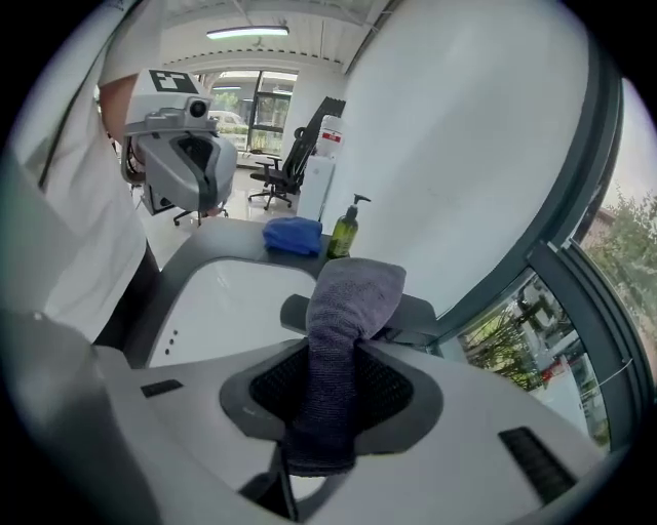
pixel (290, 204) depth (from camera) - 2.232 m
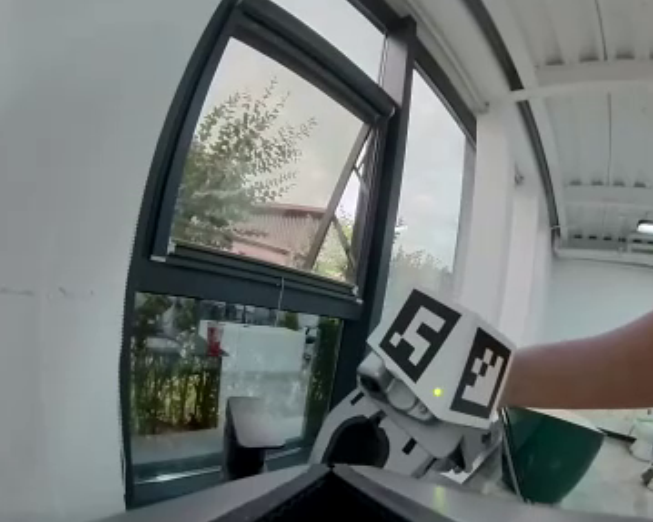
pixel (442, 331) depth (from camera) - 0.154 m
